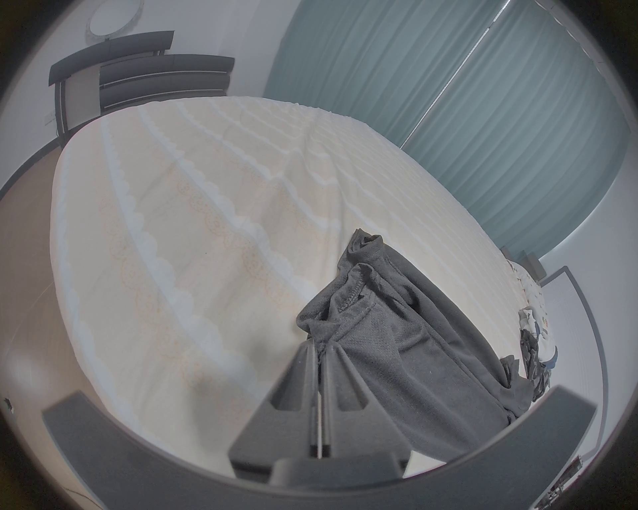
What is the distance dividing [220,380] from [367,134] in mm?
973

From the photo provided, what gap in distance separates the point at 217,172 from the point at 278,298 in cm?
16.0

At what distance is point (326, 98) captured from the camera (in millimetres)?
1299

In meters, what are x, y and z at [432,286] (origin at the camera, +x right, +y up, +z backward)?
(0.138, -0.037, -0.185)

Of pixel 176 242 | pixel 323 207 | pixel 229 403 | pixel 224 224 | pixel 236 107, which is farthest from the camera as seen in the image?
pixel 236 107

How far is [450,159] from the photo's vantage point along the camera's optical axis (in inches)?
42.11

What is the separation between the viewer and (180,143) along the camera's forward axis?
0.17 m

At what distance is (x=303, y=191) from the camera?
20.8 cm

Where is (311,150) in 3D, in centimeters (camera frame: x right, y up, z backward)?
(-1.4, 20.0, -29.5)

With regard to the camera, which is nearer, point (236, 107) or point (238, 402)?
point (238, 402)

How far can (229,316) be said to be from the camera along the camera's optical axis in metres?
0.10

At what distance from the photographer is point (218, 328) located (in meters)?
0.10

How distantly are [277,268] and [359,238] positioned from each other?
0.332ft

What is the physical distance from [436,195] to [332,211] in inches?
25.08

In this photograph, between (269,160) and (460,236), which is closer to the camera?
(269,160)

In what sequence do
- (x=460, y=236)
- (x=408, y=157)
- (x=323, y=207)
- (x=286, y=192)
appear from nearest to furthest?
(x=286, y=192)
(x=323, y=207)
(x=460, y=236)
(x=408, y=157)

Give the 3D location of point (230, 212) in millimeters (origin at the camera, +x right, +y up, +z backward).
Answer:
(-82, 40, -147)

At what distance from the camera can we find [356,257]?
0.548ft

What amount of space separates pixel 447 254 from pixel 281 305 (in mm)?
347

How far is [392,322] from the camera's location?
0.472ft

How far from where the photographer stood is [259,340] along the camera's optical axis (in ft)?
0.34

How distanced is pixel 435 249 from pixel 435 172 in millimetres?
1362
